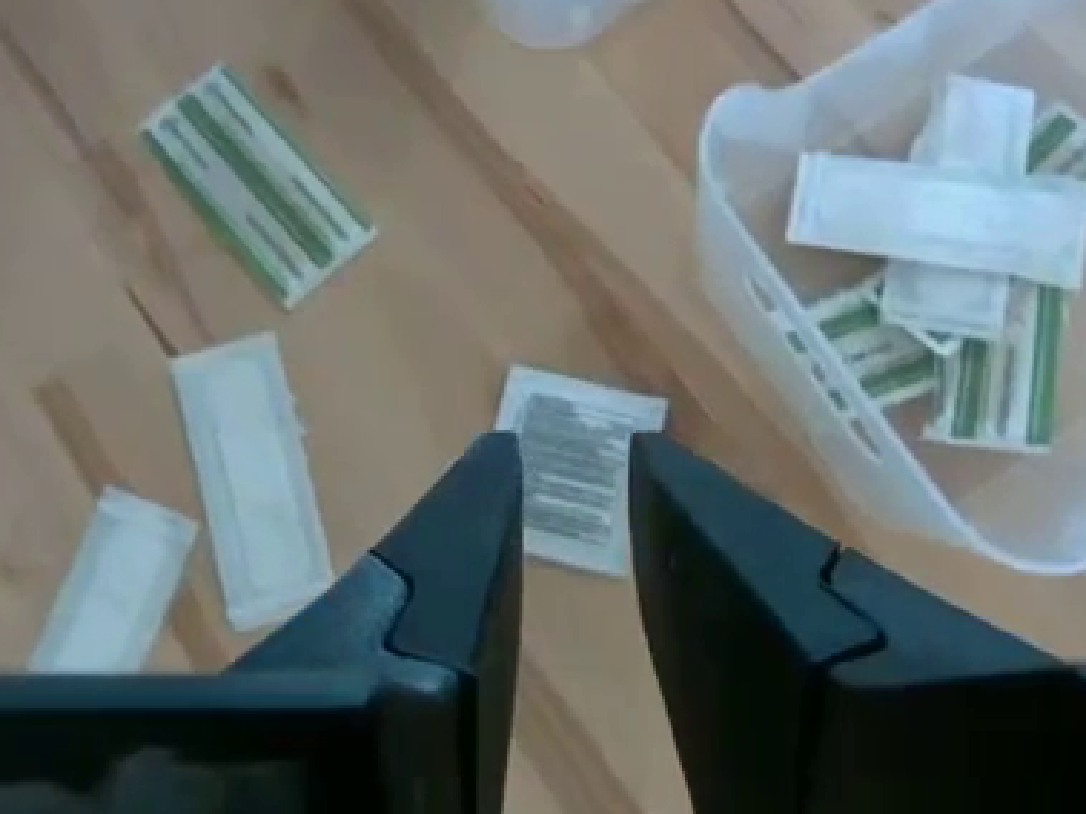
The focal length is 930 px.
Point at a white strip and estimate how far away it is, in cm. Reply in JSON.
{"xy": [104, 620], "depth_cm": 28.7}
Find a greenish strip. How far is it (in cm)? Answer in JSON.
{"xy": [233, 242], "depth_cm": 31.5}
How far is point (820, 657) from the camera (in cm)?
6.2
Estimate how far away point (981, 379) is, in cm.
27.8
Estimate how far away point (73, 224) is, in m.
0.320
